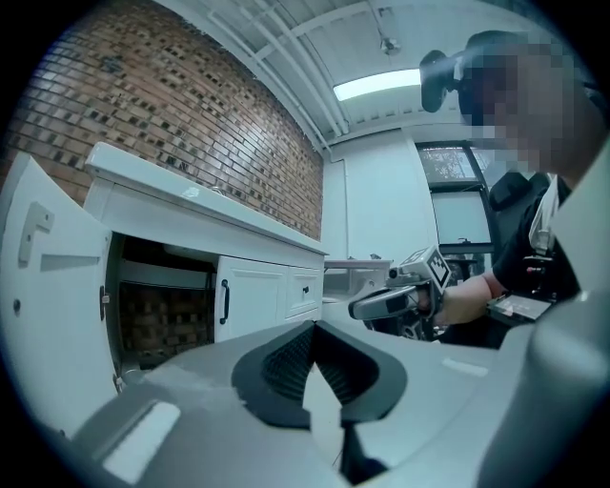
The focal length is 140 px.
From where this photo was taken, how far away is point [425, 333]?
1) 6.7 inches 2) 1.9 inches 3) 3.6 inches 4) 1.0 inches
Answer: 1
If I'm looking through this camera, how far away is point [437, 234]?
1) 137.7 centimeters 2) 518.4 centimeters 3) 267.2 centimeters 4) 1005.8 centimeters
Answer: 1
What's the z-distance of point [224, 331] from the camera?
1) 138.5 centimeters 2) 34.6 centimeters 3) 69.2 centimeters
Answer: 2
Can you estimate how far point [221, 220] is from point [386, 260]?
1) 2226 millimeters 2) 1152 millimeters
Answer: 2
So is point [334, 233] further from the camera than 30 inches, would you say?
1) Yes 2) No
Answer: 1
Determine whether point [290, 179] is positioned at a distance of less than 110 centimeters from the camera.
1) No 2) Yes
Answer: 1
